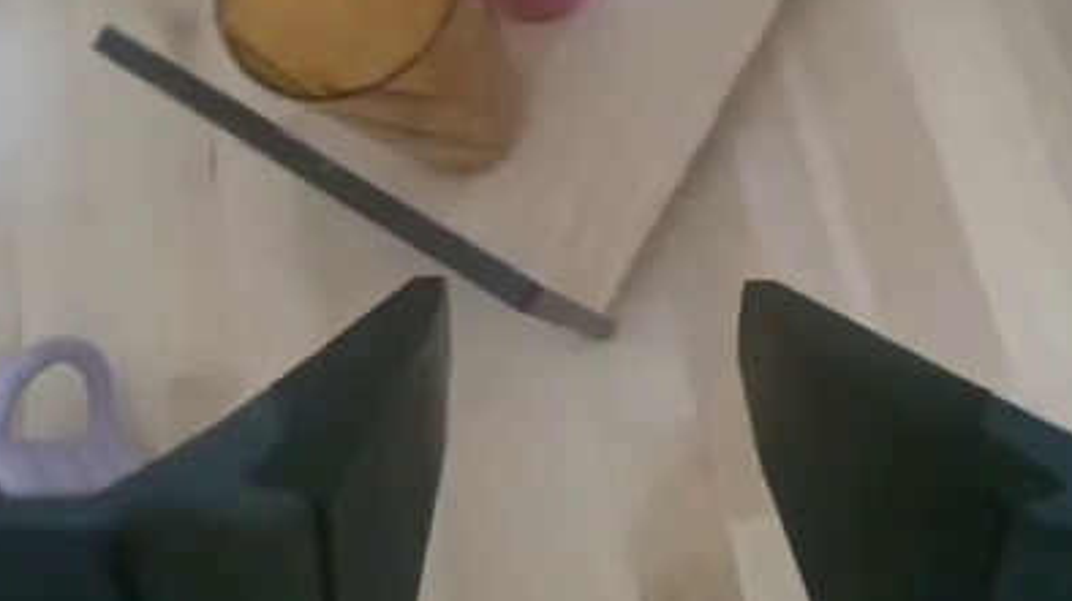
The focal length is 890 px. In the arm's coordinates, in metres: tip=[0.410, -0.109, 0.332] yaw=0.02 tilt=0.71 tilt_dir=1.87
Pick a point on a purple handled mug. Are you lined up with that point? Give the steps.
Purple handled mug: pixel (1, 466)
Going straight down, the gripper lands at: (682, 448)
Error right in the image ≈ -0.303 m
Error up in the image ≈ -0.011 m
Image right, in the arm's axes = (cos(yaw), sin(yaw)) = (cos(0.02), sin(0.02)) = (1.000, 0.020)
Image up, in the arm's axes = (-sin(yaw), cos(yaw)) = (-0.020, 1.000)
Move = error right × image right + error up × image up = -0.303 × (1.000, 0.020) + (-0.011) × (-0.020, 1.000) = (-0.303, -0.017) m
Target = tip + move = (0.410, -0.109) + (-0.303, -0.017) = (0.107, -0.126) m
Distance to move = √((-0.303)² + (-0.017)²) = 0.303 m
Lined up (within 0.02 m)? 0.303 ≥ 0.02, so no
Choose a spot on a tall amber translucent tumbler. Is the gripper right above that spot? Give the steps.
Tall amber translucent tumbler: pixel (352, 6)
Going straight down, the gripper lands at: (682, 448)
Error right in the image ≈ -0.114 m
Error up in the image ≈ 0.164 m
Image right, in the arm's axes = (cos(yaw), sin(yaw)) = (cos(0.02), sin(0.02)) = (1.000, 0.020)
Image up, in the arm's axes = (-sin(yaw), cos(yaw)) = (-0.020, 1.000)
Move = error right × image right + error up × image up = -0.114 × (1.000, 0.020) + 0.164 × (-0.020, 1.000) = (-0.117, 0.162) m
Target = tip + move = (0.410, -0.109) + (-0.117, 0.162) = (0.293, 0.053) m
Distance to move = √((-0.117)² + 0.162²) = 0.200 m
Lined up (within 0.02 m)? 0.200 ≥ 0.02, so no
